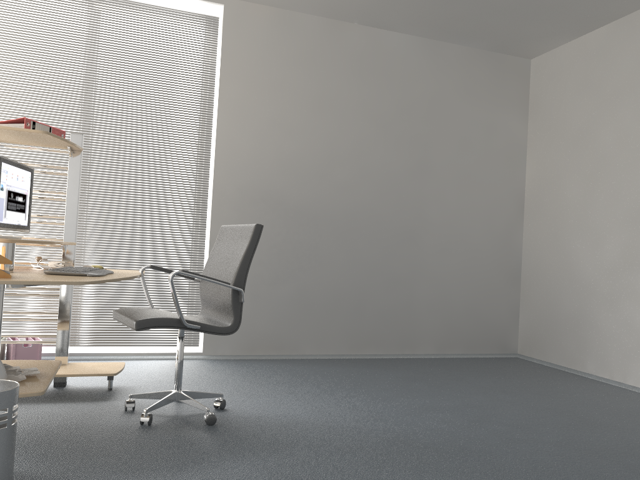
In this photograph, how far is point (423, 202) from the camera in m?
5.19

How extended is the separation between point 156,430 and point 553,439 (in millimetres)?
2030

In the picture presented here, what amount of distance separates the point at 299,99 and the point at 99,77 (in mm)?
1624

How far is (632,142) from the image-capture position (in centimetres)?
439

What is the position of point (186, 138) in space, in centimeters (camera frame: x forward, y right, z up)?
(455, -110, 83)

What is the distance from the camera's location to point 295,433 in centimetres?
277

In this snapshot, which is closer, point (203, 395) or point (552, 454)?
point (552, 454)

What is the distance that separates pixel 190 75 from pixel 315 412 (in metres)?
2.93

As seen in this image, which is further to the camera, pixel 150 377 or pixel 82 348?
pixel 82 348

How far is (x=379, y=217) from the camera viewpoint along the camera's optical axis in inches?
198

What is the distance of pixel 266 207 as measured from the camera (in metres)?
4.70

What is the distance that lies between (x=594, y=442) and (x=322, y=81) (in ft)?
11.3

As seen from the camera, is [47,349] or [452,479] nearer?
[452,479]

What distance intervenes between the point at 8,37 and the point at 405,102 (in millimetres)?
3283

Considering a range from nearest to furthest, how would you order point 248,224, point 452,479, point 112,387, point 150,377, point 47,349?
point 452,479
point 248,224
point 112,387
point 150,377
point 47,349

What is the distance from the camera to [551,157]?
524 centimetres

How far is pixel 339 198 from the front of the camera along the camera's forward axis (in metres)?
4.92

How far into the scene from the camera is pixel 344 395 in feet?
11.8

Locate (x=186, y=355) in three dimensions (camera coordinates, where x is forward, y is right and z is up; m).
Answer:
(4.46, -1.07, -0.93)

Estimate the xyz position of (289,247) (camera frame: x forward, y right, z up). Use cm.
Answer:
(476, -27, -6)

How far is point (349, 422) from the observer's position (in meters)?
3.00

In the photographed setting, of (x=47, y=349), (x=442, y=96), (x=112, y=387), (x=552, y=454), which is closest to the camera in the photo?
(x=552, y=454)

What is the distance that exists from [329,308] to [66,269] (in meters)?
2.58
